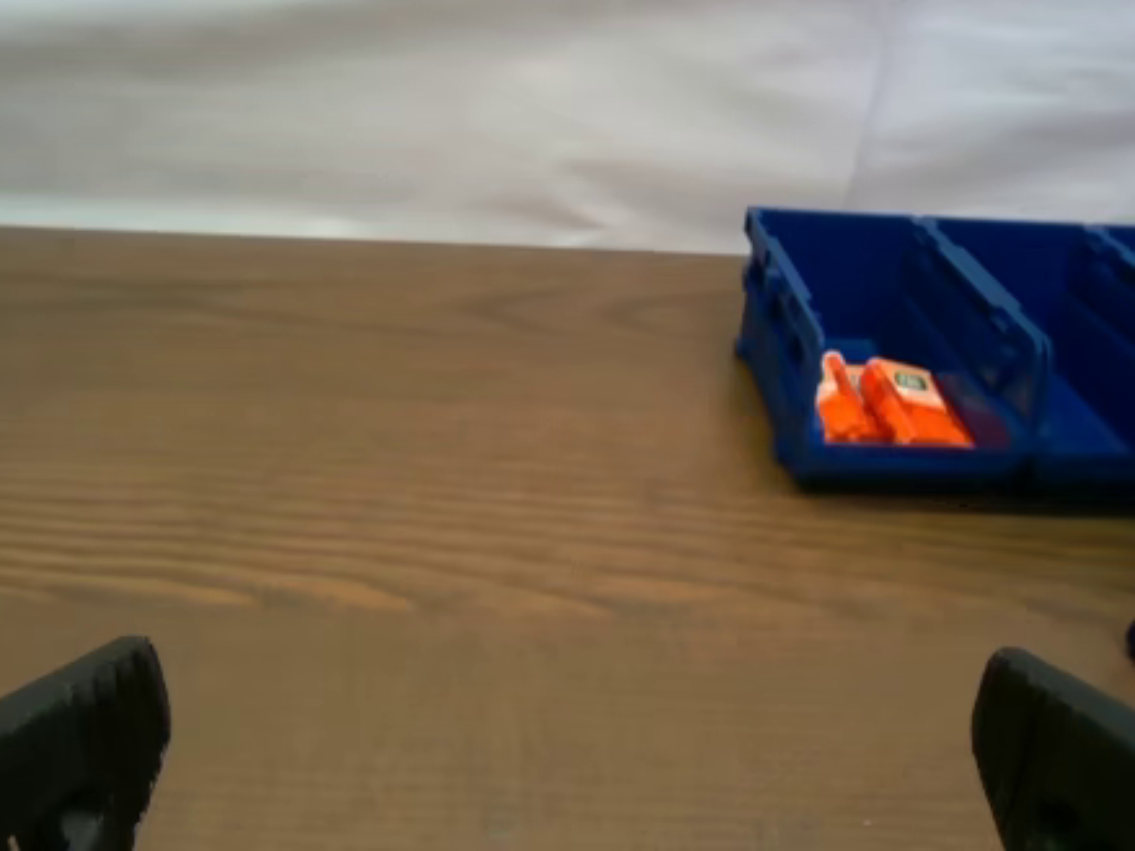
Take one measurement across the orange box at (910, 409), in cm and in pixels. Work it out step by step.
Actual size ≈ 4.8 cm
Edge pixels: (876, 358), (934, 444)
Size in pixels = √((934 − 876)² + (444 − 358)²) = 104 px
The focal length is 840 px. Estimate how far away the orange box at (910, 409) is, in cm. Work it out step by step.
Depth = focal length × actual size / size in pixels = 840 × 4.8 / 104 = 38.8 cm
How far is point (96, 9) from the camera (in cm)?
50.3
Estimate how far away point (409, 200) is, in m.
0.568
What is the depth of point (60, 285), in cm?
52.0
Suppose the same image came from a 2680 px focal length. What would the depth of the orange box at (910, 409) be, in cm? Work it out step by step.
Depth = focal length × actual size / size in pixels = 2680 × 4.8 / 104 = 123.7 cm
